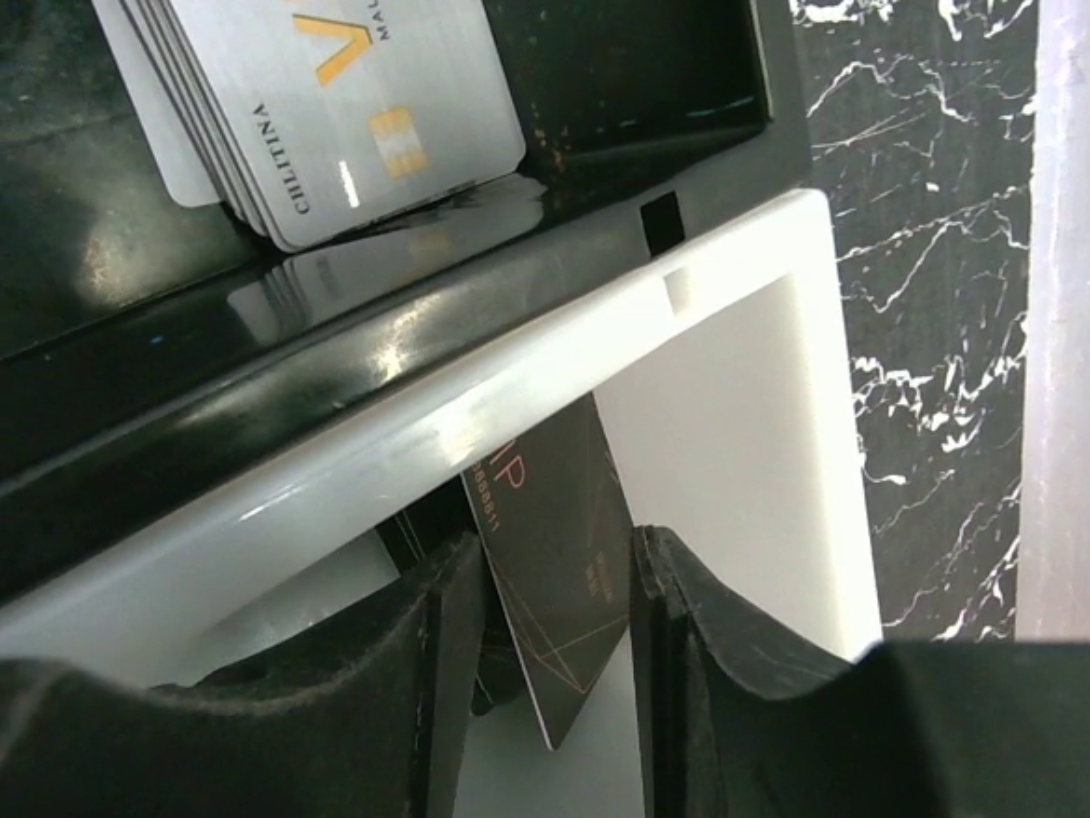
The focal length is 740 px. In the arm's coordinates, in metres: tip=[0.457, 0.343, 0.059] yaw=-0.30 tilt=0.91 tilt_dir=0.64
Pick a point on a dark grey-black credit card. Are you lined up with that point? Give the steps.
Dark grey-black credit card: at (561, 541)
Where the gripper would land if lowered straight down: (529, 525)
Offset right in the picture ≈ 0.012 m
Offset up in the picture ≈ -0.007 m
Picture right, in the arm's axes = (cos(yaw), sin(yaw)) = (cos(-0.30), sin(-0.30)) = (0.955, -0.296)
Picture up, in the arm's axes = (-sin(yaw), cos(yaw)) = (0.296, 0.955)
Move = offset right × picture right + offset up × picture up = 0.012 × (0.955, -0.296) + (-0.007) × (0.296, 0.955) = (0.009, -0.010) m
Target = tip + move = (0.457, 0.343) + (0.009, -0.010) = (0.466, 0.333) m
Length of the move = √(0.009² + (-0.010)²) = 0.013 m
Lined up (within 0.02 m)? 0.013 < 0.02, so yes
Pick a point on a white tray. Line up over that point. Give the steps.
White tray: at (820, 373)
Where the gripper would land if lowered straight down: (529, 525)
Offset right in the picture ≈ 0.025 m
Offset up in the picture ≈ 0.035 m
Picture right, in the arm's axes = (cos(yaw), sin(yaw)) = (cos(-0.30), sin(-0.30)) = (0.955, -0.296)
Picture up, in the arm's axes = (-sin(yaw), cos(yaw)) = (0.296, 0.955)
Move = offset right × picture right + offset up × picture up = 0.025 × (0.955, -0.296) + 0.035 × (0.296, 0.955) = (0.034, 0.026) m
Target = tip + move = (0.457, 0.343) + (0.034, 0.026) = (0.491, 0.369) m
Length of the move = √(0.034² + 0.026²) = 0.043 m
Already lined up (within 0.02 m)? 0.043 ≥ 0.02, so no
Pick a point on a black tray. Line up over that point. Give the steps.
Black tray: at (708, 112)
Where the gripper would land if lowered straight down: (529, 525)
Offset right in the picture ≈ 0.006 m
Offset up in the picture ≈ 0.075 m
Picture right, in the arm's axes = (cos(yaw), sin(yaw)) = (cos(-0.30), sin(-0.30)) = (0.955, -0.296)
Picture up, in the arm's axes = (-sin(yaw), cos(yaw)) = (0.296, 0.955)
Move = offset right × picture right + offset up × picture up = 0.006 × (0.955, -0.296) + 0.075 × (0.296, 0.955) = (0.028, 0.070) m
Target = tip + move = (0.457, 0.343) + (0.028, 0.070) = (0.485, 0.413) m
Length of the move = √(0.028² + 0.070²) = 0.075 m
Already lined up (within 0.02 m)? 0.075 ≥ 0.02, so no
